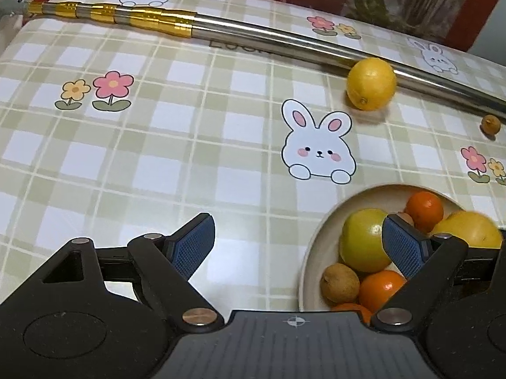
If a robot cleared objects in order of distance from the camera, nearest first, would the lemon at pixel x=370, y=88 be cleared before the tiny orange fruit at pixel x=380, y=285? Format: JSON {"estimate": "no"}
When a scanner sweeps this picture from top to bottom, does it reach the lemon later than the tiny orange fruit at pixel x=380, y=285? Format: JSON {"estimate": "no"}
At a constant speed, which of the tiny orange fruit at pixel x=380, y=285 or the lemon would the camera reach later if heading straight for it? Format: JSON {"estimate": "the lemon"}
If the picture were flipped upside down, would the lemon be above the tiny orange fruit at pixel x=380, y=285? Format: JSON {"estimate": "no"}
